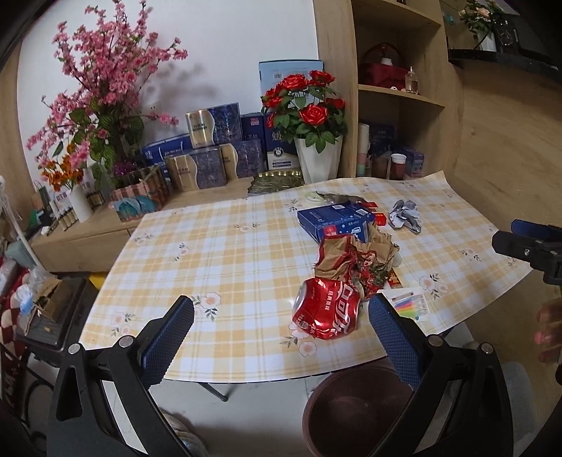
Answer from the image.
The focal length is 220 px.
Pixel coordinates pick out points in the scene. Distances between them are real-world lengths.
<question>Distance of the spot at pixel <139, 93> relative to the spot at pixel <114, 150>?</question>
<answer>31.7 cm</answer>
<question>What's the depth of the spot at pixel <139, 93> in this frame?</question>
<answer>72.9 cm</answer>
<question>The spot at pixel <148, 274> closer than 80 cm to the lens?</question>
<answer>Yes</answer>
